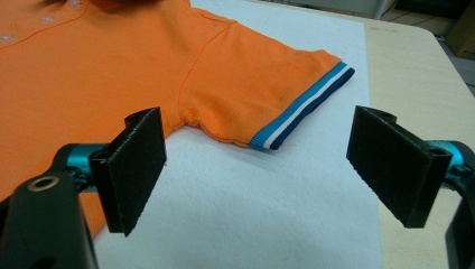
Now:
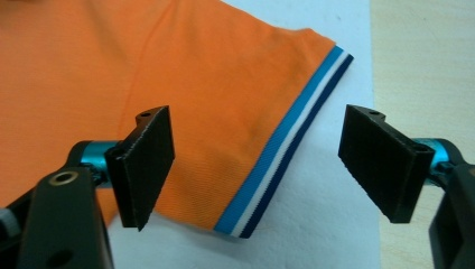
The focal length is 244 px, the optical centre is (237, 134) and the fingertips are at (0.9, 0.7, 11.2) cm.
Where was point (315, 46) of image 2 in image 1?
[327, 59]
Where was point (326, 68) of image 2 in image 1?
[335, 72]
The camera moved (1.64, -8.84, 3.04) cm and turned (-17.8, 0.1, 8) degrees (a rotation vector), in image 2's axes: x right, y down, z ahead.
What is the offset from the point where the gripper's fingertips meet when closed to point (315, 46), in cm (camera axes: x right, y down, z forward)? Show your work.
In image 1: (327, 59)
Lens distortion: small
Corrected for the turn = (327, 59) rotated by (17.8, -0.1, -8) degrees = (323, -51)
Shift in y = -51 - 46 = -97 px
Pixels from centre = -51 - 134 = -185 px
Depth = (focal length · move down - pixels from centre · move ahead) / shift = (244 · (-8.84) - (-185) · 3.04) / (-97) = (-2156.96 - (-562.4)) / (-97) = -1594.56 / (-97) = 16.4 cm
Right of the camera = (x - centre x) · depth / focal length = (315 - 237) · 16.4 / 244 = 5.2 cm
Down from the camera = (y - centre y) · depth / focal length = (46 - 134) · 16.4 / 244 = -5.9 cm
From the fingertips = (right, down, depth) - fingertips = (5.2, -5.9, 16.4) - (0.9, 0.7, 11.2) = (4.3, -6.6, 5.2) cm
If I closed now, would that point be between the fingertips? no
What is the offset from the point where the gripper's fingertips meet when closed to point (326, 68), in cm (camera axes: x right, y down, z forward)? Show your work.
In image 1: (335, 72)
Lens distortion: small
Corrected for the turn = (335, 72) rotated by (17.8, -0.1, -8) degrees = (333, -35)
Shift in y = -35 - 68 = -103 px
Pixels from centre = -35 - 134 = -169 px
Depth = (focal length · move down - pixels from centre · move ahead) / shift = (244 · (-8.84) - (-169) · 3.04) / (-103) = (-2156.96 - (-513.76)) / (-103) = -1643.2 / (-103) = 16.0 cm
Right of the camera = (x - centre x) · depth / focal length = (326 - 237) · 16.0 / 244 = 5.8 cm
Down from the camera = (y - centre y) · depth / focal length = (68 - 134) · 16.0 / 244 = -4.3 cm
From the fingertips = (right, down, depth) - fingertips = (5.8, -4.3, 16.0) - (0.9, 0.7, 11.2) = (4.9, -5.0, 4.8) cm
If I closed now, would that point be between the fingertips? no
